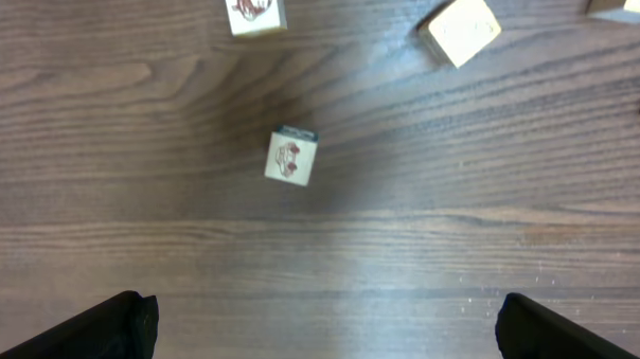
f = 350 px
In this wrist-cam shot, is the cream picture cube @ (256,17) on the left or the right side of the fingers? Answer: Left
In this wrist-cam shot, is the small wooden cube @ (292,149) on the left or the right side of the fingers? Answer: Left
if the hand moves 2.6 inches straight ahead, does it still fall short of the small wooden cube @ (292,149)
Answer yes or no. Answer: Yes
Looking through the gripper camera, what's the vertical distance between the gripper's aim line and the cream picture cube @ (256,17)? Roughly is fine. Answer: Up: 3 inches
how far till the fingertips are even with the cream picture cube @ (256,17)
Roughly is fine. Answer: About 6 inches
